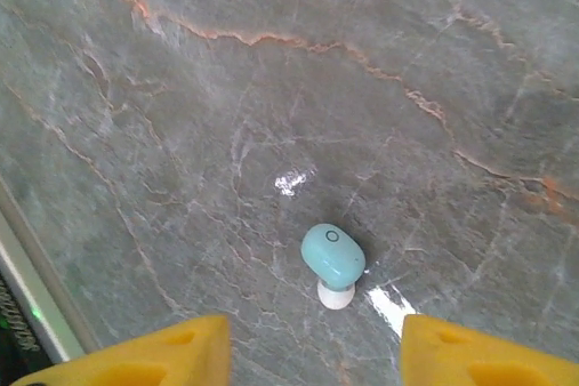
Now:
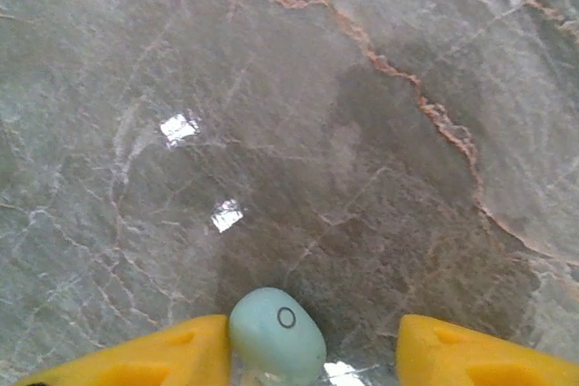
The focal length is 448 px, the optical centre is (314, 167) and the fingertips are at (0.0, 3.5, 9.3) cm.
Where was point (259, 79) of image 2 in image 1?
[309, 97]
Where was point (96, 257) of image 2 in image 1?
[227, 226]
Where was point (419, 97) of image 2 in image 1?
[403, 89]
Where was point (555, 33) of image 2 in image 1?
[478, 32]
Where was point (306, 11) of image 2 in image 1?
[329, 52]
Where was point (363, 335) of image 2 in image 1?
[396, 252]
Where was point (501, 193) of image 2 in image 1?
[466, 140]
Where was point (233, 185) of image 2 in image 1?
[302, 165]
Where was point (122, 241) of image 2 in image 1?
[241, 213]
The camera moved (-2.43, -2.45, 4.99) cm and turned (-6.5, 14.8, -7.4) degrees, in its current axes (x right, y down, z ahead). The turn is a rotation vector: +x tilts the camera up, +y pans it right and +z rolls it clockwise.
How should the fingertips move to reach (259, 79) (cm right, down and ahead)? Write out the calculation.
In image 1: (309, 97)
Lens distortion: small
Corrected for the turn = (309, 97) rotated by (6.5, -14.8, 7.4) degrees = (202, 32)
Disparity in x = 202 − 259 = -57 px
Pixels from centre = 202 − 314 = -112 px
Depth = (focal length × move right − pixels from centre × move ahead) / disparity = (448 × (-2.43) − (-112) × 4.99) / (-57) = (-1088.64 − (-558.88)) / (-57) = -529.76 / (-57) = 9.3 cm
Right of the camera = (x − centre x) × depth / focal length = (259 − 314) × 9.3 / 448 = -1.1 cm
Down from the camera = (y − centre y) × depth / focal length = (79 − 167) × 9.3 / 448 = -1.8 cm
From the fingertips = (right, down, depth) − fingertips = (-1.1, -1.8, 9.3) − (0.0, 3.5, 9.3) = (-1.1, -5.3, 0.0) cm
Between the fingers? no
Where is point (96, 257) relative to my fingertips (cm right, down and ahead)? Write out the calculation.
In image 1: (227, 226)
Lens distortion: small
Corrected for the turn = (227, 226) rotated by (6.5, -14.8, 7.4) degrees = (95, 157)
Disparity in y = 157 − 257 = -100 px
Pixels from centre = 157 − 167 = -10 px
Depth = (focal length × move down − pixels from centre × move ahead) / disparity = (448 × (-2.45) − (-10) × 4.99) / (-100) = (-1097.6 − (-49.9)) / (-100) = -1047.7 / (-100) = 10.5 cm
Right of the camera = (x − centre x) × depth / focal length = (96 − 314) × 10.5 / 448 = -5.1 cm
Down from the camera = (y − centre y) × depth / focal length = (257 − 167) × 10.5 / 448 = 2.1 cm
From the fingertips = (right, down, depth) − fingertips = (-5.1, 2.1, 10.5) − (0.0, 3.5, 9.3) = (-5.1, -1.4, 1.2) cm
Between the fingers? no
